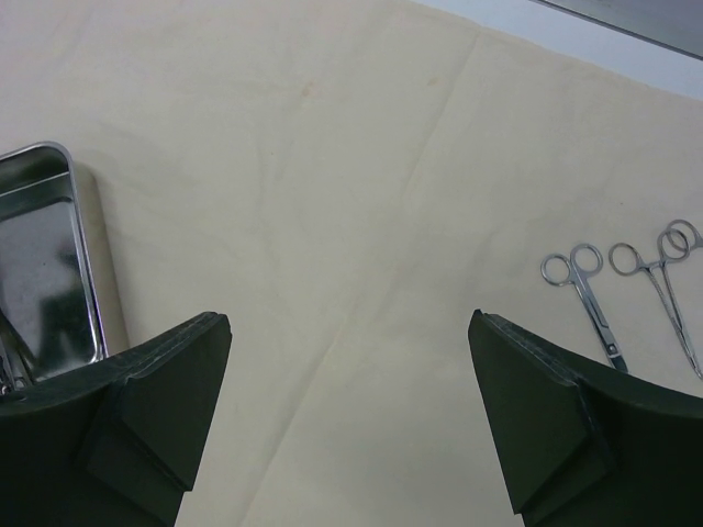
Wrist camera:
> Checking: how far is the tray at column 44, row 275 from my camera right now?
The depth is 0.408 meters.
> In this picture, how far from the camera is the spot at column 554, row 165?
0.387 meters or so.
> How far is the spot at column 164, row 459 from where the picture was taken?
It's about 0.100 meters away.
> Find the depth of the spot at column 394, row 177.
I'd estimate 0.398 meters.
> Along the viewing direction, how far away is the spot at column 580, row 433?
I'd estimate 0.079 meters.
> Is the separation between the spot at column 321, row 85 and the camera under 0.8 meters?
yep
